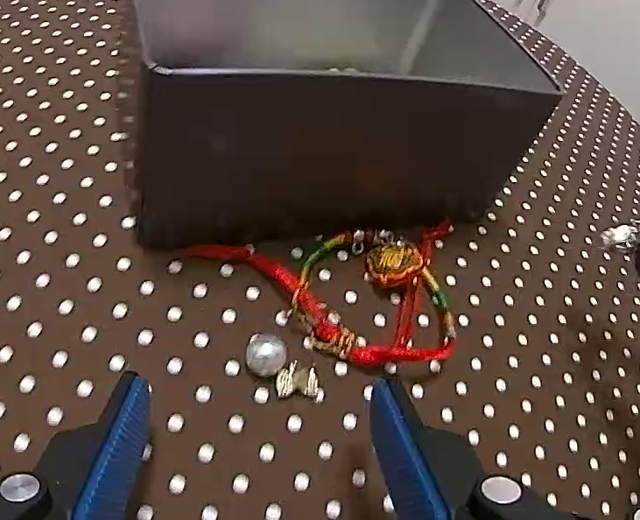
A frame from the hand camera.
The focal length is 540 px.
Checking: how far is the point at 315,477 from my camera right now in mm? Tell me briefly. 139 mm, roughly.
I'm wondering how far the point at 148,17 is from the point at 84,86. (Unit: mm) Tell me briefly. Best guess: 43 mm.
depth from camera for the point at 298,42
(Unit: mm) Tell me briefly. That's 229 mm.
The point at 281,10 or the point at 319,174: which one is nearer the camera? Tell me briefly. Should be the point at 319,174.
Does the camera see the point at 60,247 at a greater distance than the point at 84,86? No.
